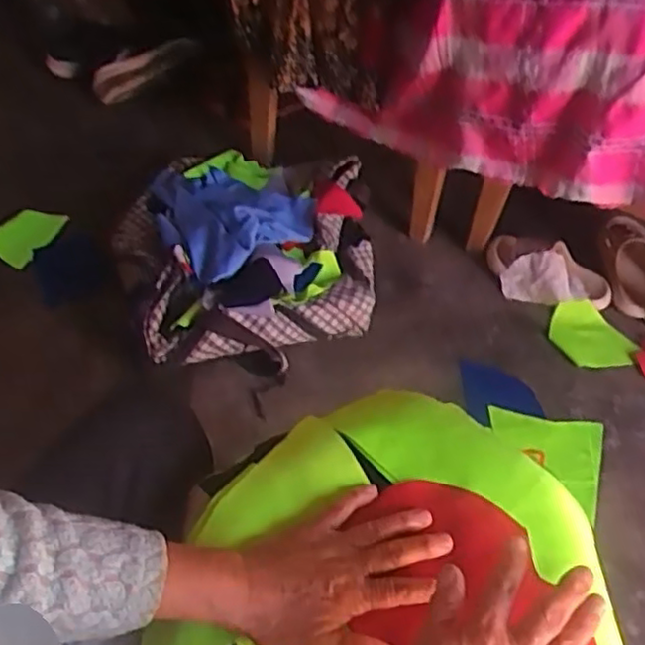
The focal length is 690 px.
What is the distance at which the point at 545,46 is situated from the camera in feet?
2.69

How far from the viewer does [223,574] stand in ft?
1.52

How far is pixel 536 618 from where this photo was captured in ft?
1.43

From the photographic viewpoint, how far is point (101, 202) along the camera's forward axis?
1.63 m

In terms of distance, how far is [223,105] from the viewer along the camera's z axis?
1369 millimetres

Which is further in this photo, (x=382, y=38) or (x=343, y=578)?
(x=382, y=38)

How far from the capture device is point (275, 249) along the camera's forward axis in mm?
1170

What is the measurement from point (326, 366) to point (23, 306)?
53.4 cm

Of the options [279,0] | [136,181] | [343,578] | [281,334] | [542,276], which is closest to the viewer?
[343,578]

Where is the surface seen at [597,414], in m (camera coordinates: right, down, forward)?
(0.447, 0.150, 1.133)

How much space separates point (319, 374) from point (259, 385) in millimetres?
101

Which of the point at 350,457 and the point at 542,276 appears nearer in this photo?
the point at 350,457

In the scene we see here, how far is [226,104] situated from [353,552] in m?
1.05

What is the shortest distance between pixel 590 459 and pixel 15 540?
2.885 ft

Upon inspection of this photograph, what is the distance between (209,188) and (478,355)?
1.860 ft

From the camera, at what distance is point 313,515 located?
539 mm

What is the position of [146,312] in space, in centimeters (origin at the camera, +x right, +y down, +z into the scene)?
(-28.1, -1.6, 110.4)

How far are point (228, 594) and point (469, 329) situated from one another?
31.67 inches

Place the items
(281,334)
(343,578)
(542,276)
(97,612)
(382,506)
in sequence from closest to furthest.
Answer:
(97,612)
(343,578)
(382,506)
(281,334)
(542,276)

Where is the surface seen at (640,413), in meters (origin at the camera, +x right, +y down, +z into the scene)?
(0.517, 0.148, 1.135)

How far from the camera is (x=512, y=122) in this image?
924 mm

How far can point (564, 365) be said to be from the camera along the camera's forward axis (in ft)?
3.86

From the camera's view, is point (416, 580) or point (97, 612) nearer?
point (97, 612)
